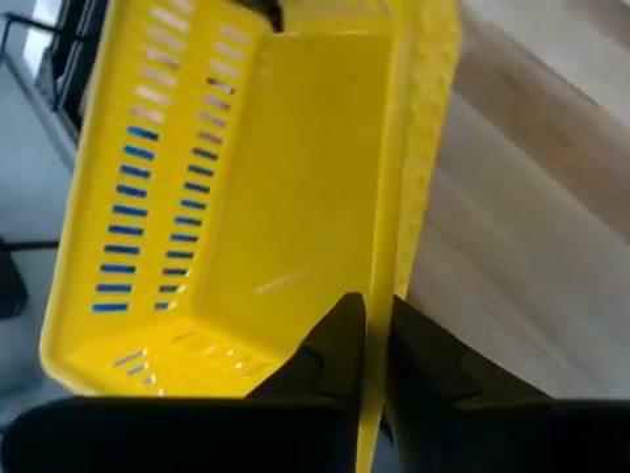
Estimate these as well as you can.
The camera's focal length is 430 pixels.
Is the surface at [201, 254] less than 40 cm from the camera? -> Yes
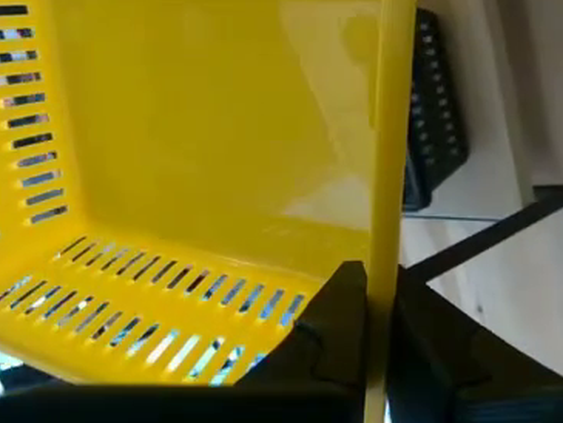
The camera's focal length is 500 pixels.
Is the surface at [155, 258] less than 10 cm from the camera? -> No
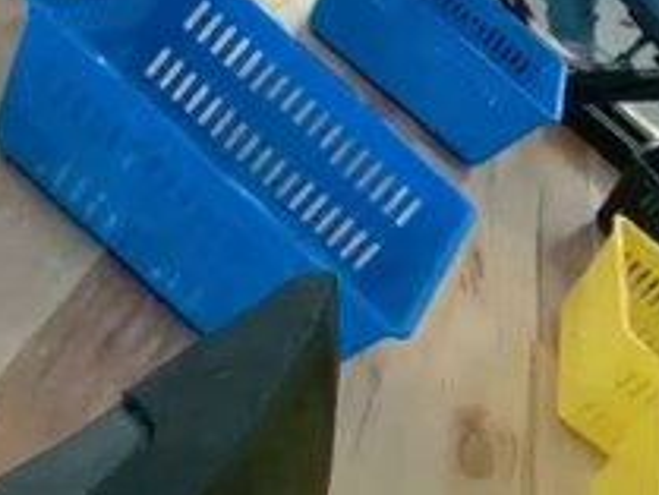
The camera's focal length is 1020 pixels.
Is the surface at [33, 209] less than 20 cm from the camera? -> No
